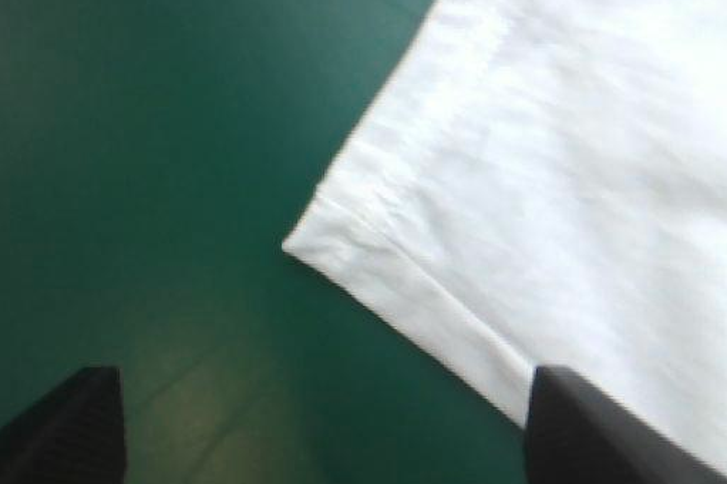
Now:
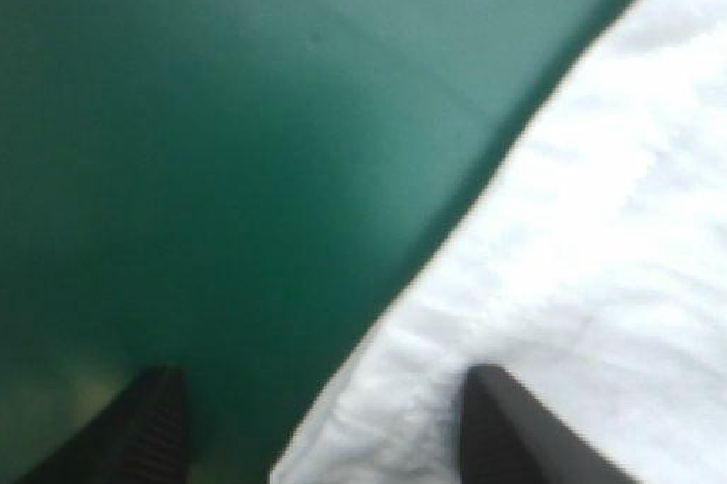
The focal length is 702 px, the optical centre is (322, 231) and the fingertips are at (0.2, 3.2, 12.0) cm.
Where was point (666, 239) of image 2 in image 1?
[529, 76]
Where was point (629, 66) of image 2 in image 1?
out of view
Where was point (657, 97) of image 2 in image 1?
out of view
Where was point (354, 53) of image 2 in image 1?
out of view
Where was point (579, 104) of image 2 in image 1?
out of view
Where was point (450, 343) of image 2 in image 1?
[393, 150]
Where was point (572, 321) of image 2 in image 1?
[475, 133]
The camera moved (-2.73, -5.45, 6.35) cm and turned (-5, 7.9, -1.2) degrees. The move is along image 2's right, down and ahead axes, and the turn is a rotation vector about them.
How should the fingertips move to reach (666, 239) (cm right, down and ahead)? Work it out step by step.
Same point in image 1: (529, 76)
Lens distortion: small
Without the rotation = (529, 76) rotated by (5, -7.9, 1.2) degrees = (434, 20)
Parallax in x = 434 − 666 = -232 px
Pixels from centre = 434 − 322 = 112 px
Depth = (focal length × move right − pixels from centre × move ahead) / parallax = (702 × (-2.73) − 112 × 6.35) / (-232) = (-1916.46 − 711.2) / (-232) = -2627.66 / (-232) = 11.3 cm
Right of the camera = (x − centre x) × depth / focal length = (666 − 322) × 11.3 / 702 = 5.5 cm
Down from the camera = (y − centre y) × depth / focal length = (239 − 231) × 11.3 / 702 = 0.1 cm
Offset = (right, down, depth) − fingertips = (5.5, 0.1, 11.3) − (0.2, 3.2, 12.0) = (5.3, -3.1, -0.7) cm
Would closing now pinch that exact spot? no
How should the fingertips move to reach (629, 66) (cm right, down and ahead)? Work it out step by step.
Same point in image 1: out of view, so can't triangulate
Depth ≈ 10.8 cm
Right of the camera = (x − centre x) × depth / focal length = (629 − 322) × 10.8 / 702 = 4.7 cm
Down from the camera = (y − centre y) × depth / focal length = (66 − 231) × 10.8 / 702 = -2.5 cm
Offset = (right, down, depth) − fingertips = (4.7, -2.5, 10.8) − (0.2, 3.2, 12.0) = (4.5, -5.7, -1.2) cm
Would closing now pinch that exact spot? no
